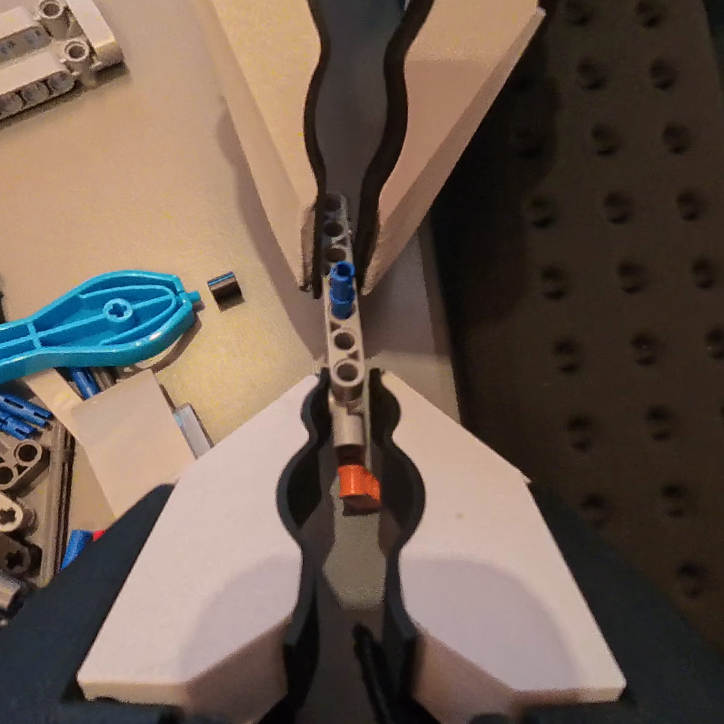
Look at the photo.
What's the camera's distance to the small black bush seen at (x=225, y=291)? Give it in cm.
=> 16 centimetres
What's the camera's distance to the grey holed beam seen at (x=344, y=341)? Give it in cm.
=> 13 centimetres
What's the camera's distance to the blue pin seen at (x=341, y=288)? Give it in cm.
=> 13 centimetres
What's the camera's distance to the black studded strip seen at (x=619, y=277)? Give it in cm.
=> 16 centimetres
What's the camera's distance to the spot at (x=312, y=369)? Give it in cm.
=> 16 centimetres
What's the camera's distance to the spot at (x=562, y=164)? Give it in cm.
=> 17 centimetres
